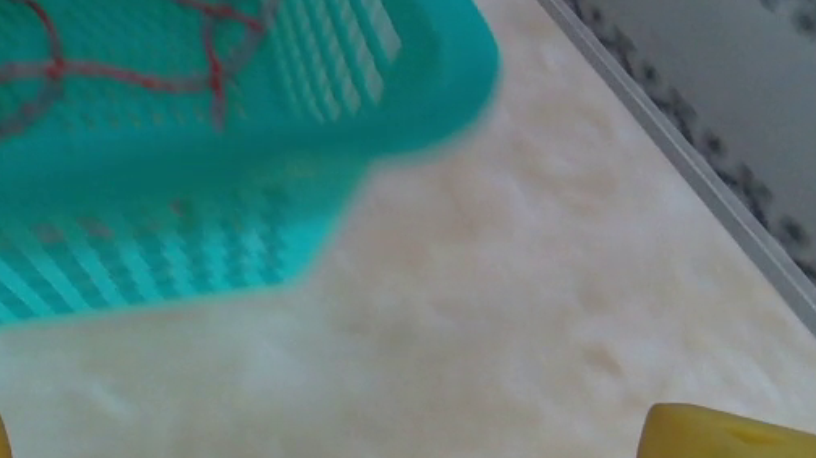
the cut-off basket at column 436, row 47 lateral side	Right.
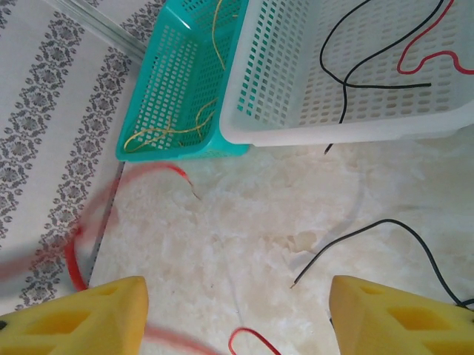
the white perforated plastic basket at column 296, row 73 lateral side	Right.
